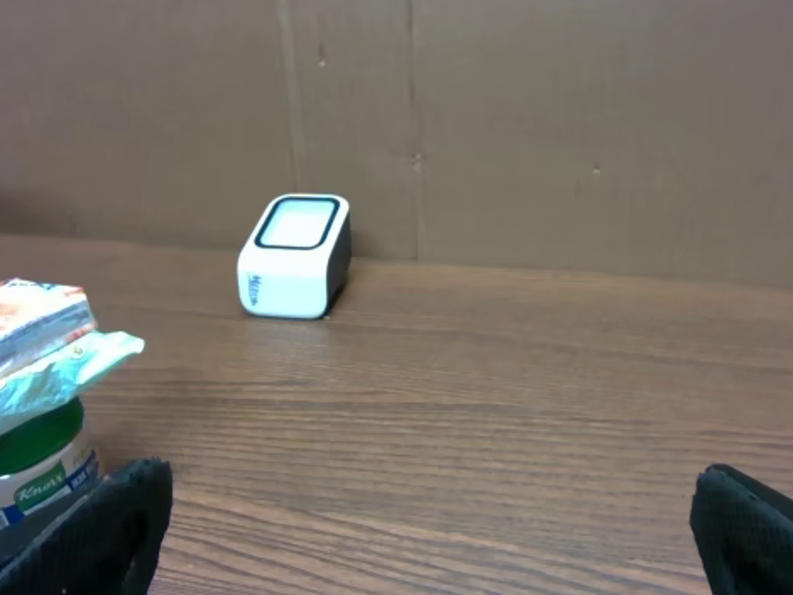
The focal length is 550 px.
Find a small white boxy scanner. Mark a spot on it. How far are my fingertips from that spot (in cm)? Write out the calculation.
Where the fingertips would meet: at (431, 488), depth ≈ 9.5 cm
Small white boxy scanner: at (296, 251), depth ≈ 52.0 cm
Ahead = object depth − fingertip depth = 52.0 − 9.5 = 42.5 cm
Right of the fingertips ≈ -12.9 cm
Down from the fingertips ≈ -6.9 cm
Total distance = √(ahead² + right² + down²) = √(42.5² + (-12.9)² + (-6.9)²) = 44.9 cm
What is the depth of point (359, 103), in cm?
59.6
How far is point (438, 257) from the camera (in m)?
0.65
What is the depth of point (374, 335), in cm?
49.9
